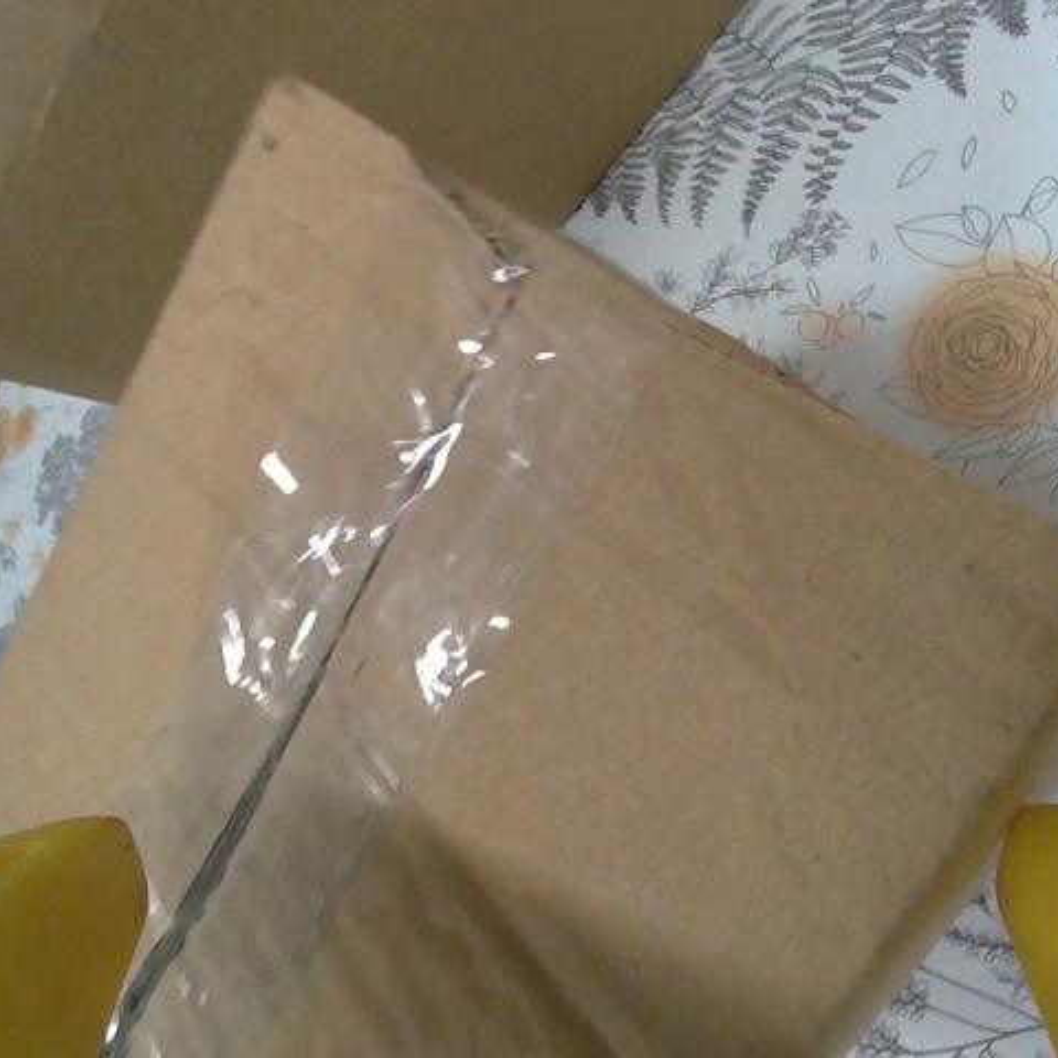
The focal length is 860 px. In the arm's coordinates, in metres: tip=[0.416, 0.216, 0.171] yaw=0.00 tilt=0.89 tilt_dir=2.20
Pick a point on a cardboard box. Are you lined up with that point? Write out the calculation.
Cardboard box: at (783, 662)
Where the gripper would land, going straight down: (572, 856)
Offset right in the picture ≈ 0.027 m
Offset up in the picture ≈ 0.019 m
Picture right, in the arm's axes = (cos(yaw), sin(yaw)) = (cos(0.00), sin(0.00)) = (1.000, 0.000)
Picture up, in the arm's axes = (-sin(yaw), cos(yaw)) = (0.000, 1.000)
Move = offset right × picture right + offset up × picture up = 0.027 × (1.000, 0.000) + 0.019 × (0.000, 1.000) = (0.027, 0.019) m
Goal = tip + move = (0.416, 0.216) + (0.027, 0.019) = (0.443, 0.235) m
Distance to move = √(0.027² + 0.019²) = 0.033 m
Lined up (within 0.02 m)? 0.033 ≥ 0.02, so no
